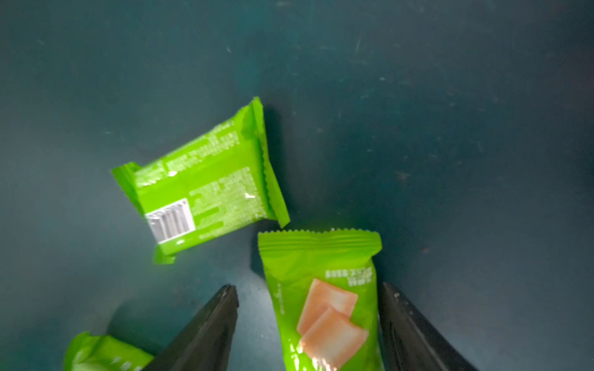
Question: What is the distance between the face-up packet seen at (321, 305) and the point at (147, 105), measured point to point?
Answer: Roughly 129 mm.

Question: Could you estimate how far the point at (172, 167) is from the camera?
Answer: Roughly 91 mm.

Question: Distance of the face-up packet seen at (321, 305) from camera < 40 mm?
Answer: No.

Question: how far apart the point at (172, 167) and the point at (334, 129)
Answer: Roughly 75 mm.

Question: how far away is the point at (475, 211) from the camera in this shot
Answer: Roughly 90 mm.

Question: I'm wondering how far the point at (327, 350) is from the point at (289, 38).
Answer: Roughly 123 mm.

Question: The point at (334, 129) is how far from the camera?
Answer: Roughly 97 mm.

